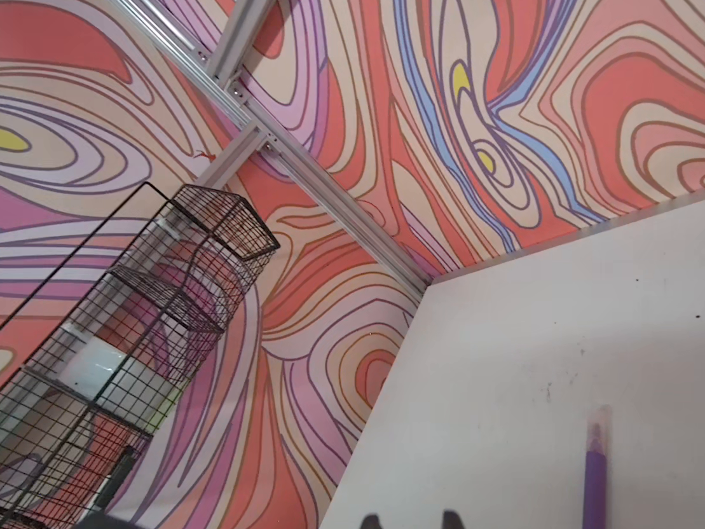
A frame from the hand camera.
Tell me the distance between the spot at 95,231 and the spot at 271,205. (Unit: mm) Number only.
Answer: 243
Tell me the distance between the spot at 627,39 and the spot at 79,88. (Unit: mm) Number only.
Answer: 647
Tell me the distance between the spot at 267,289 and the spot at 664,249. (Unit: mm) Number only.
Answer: 525
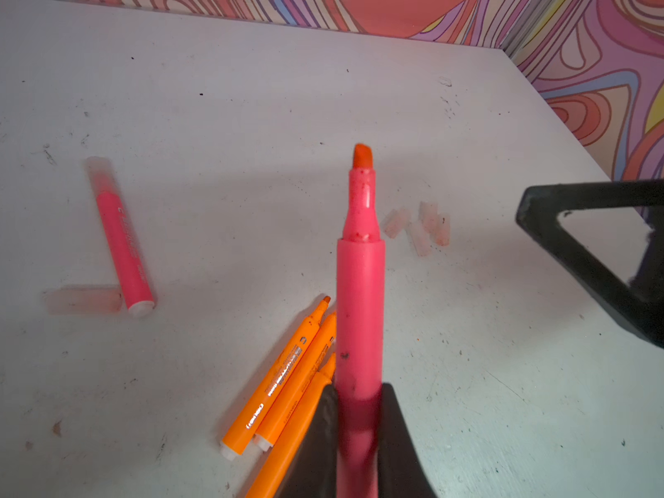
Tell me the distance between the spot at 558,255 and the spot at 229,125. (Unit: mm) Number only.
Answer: 317
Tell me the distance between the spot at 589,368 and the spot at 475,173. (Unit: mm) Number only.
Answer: 263
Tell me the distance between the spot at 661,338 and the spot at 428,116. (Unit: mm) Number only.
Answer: 392
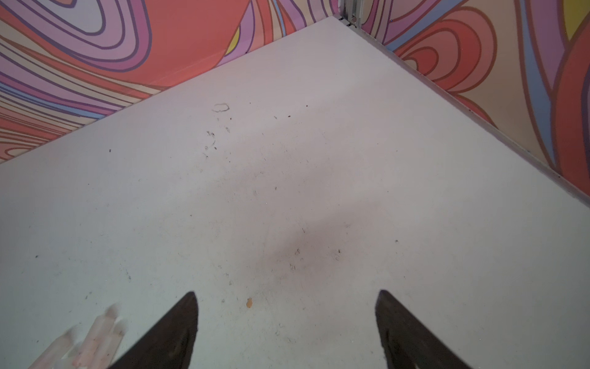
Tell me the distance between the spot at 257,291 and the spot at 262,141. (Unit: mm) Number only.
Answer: 178
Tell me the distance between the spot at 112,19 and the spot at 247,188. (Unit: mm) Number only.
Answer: 342
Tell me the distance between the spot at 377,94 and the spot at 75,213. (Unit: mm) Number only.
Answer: 451
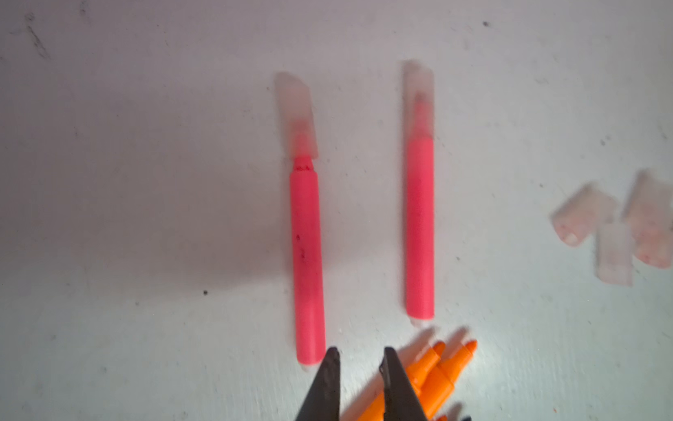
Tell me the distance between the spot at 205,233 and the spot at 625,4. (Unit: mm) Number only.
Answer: 299
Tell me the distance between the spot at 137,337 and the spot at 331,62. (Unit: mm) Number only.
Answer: 172
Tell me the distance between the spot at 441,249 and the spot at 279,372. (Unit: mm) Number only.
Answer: 113
